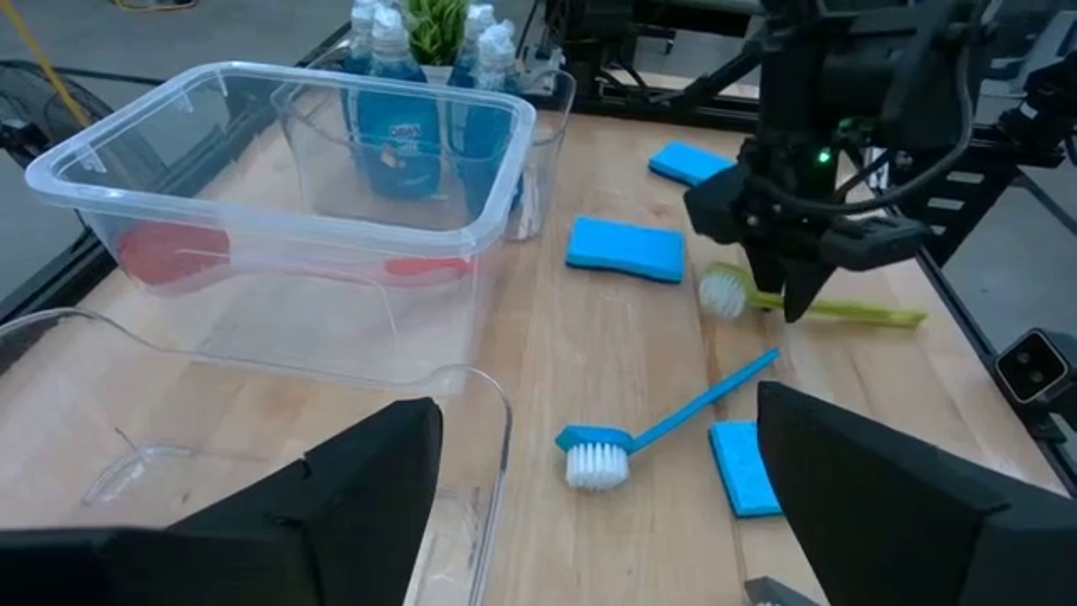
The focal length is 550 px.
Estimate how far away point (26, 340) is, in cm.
38.8
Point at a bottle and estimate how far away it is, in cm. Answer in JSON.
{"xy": [397, 116], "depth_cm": 43.2}
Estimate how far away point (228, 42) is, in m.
3.243
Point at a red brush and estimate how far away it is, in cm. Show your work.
Position in the image: (180, 258)
Endpoints: (119, 251), (406, 285)
Size in pixels = √((406 - 119)² + (285 - 251)²) = 289 px
Physical size ≈ 17.0 cm
Depth = focal length · physical size / size in pixels = 550 · 17.0 / 289 = 32.4 cm
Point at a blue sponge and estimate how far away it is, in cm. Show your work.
Position in the image: (641, 251)
Endpoints: (570, 239), (683, 258)
Size in pixels = √((683 - 570)² + (258 - 239)²) = 115 px
Physical size ≈ 10.3 cm
Depth = focal length · physical size / size in pixels = 550 · 10.3 / 115 = 49.3 cm
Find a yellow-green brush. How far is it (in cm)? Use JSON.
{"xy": [731, 293], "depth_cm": 44.5}
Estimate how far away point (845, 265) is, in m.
0.346
